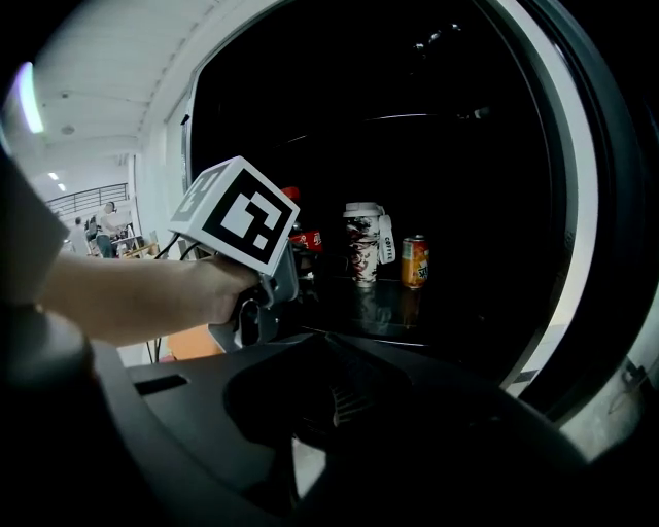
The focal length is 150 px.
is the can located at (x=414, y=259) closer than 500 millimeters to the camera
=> yes
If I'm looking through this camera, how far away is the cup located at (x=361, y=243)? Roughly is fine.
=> roughly 13 inches
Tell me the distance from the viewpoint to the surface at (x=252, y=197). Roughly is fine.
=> roughly 4 inches
